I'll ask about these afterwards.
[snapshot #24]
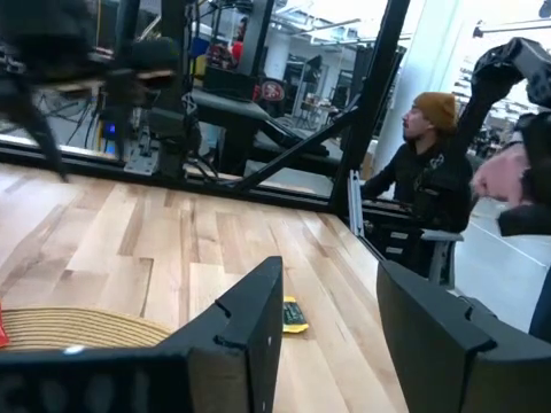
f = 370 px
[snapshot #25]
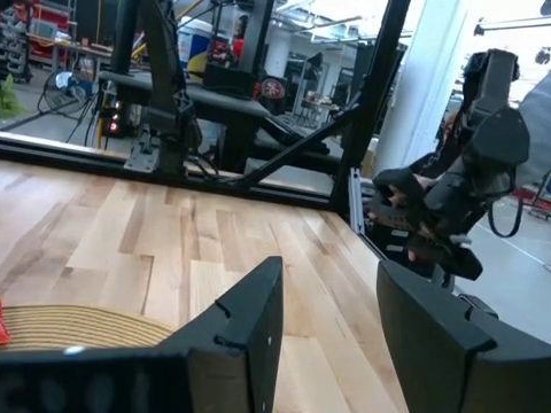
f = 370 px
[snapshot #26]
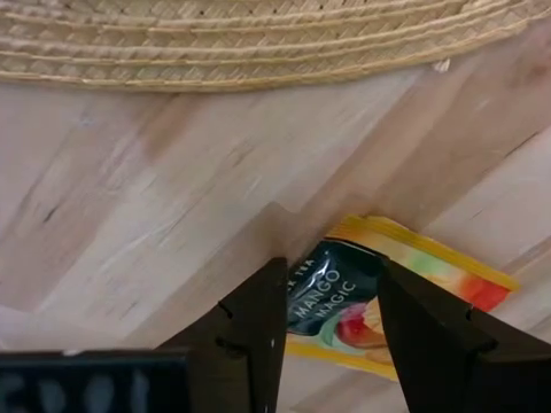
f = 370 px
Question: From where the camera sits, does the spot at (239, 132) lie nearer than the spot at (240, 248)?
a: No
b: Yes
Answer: b

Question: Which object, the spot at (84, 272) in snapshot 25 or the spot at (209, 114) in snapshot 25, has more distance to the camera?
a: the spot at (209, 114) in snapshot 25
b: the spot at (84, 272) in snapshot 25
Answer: a

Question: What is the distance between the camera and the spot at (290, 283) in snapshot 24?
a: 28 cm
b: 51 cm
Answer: b

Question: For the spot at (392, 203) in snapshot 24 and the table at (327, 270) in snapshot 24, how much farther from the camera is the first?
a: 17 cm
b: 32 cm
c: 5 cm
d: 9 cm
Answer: b

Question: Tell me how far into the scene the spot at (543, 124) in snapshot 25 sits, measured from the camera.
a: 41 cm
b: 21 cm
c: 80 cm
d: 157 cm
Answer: a

